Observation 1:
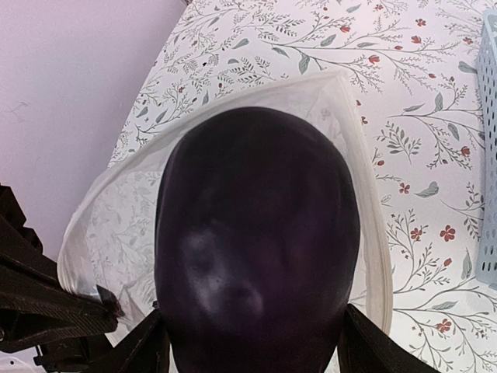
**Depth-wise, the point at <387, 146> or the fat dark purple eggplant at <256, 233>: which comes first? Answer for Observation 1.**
the fat dark purple eggplant at <256, 233>

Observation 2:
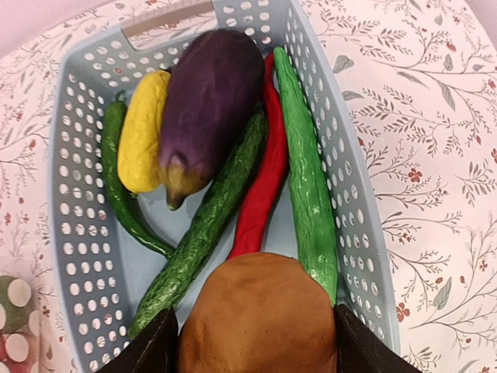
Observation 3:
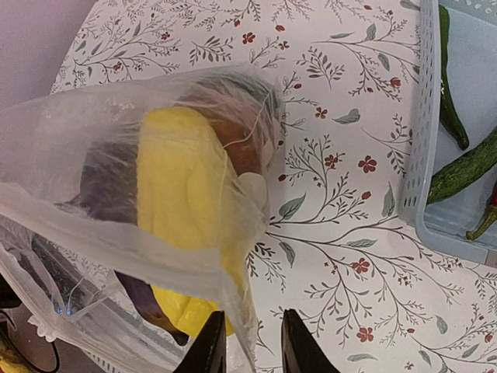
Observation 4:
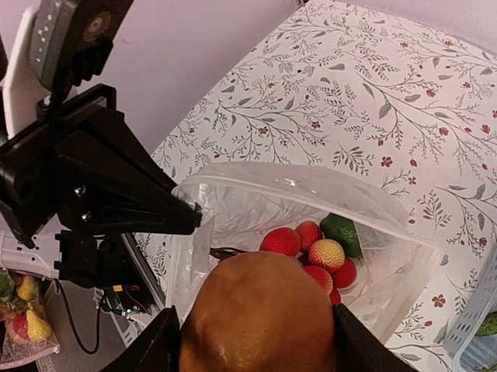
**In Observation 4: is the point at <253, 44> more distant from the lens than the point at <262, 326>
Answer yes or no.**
yes

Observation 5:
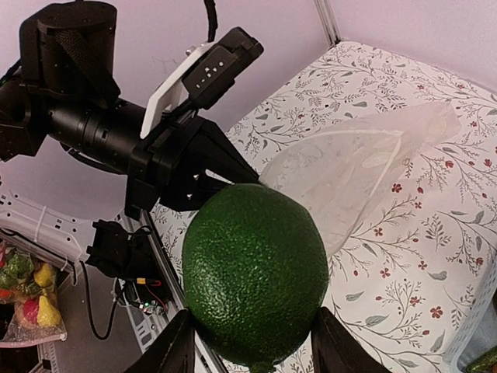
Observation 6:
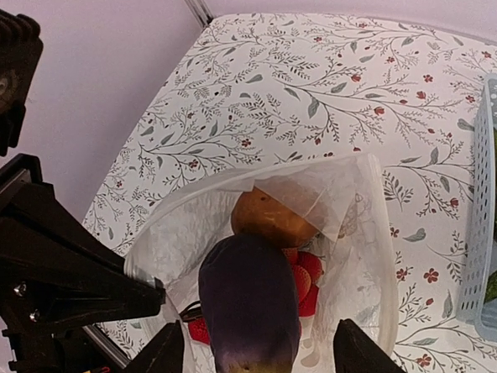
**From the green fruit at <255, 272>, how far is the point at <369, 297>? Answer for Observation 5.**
30.5 centimetres

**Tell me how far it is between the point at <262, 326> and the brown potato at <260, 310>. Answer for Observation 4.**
0.5 centimetres

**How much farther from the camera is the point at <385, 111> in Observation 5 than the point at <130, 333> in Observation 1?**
39.0 centimetres

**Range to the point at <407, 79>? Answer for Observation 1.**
27.1 centimetres

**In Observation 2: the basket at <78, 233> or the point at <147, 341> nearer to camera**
the point at <147, 341>

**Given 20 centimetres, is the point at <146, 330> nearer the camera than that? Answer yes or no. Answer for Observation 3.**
no

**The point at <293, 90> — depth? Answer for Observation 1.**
33.6 centimetres

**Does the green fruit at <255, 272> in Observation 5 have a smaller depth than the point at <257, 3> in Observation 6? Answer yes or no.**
yes

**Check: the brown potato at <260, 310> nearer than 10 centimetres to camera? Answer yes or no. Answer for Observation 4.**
yes

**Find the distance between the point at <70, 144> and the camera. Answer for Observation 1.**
44.0 centimetres

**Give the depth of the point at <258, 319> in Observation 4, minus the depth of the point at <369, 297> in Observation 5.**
-23.8 centimetres

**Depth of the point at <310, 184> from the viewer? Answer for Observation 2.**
18.5 centimetres

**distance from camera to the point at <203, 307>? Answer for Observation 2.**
8.2 centimetres

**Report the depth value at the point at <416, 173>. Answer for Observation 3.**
17.9 centimetres

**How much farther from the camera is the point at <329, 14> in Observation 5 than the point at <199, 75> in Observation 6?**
8.7 centimetres

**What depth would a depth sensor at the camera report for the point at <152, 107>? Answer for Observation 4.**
54.1 centimetres

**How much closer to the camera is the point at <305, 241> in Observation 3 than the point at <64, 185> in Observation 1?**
19.9 centimetres

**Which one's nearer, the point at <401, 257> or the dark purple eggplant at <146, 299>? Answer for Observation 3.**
the dark purple eggplant at <146, 299>

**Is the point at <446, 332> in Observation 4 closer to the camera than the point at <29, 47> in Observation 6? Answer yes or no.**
no

